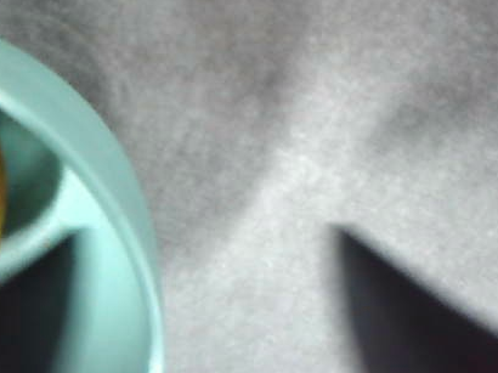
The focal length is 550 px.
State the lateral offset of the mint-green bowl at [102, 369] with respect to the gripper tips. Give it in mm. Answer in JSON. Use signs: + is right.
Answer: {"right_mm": -24}
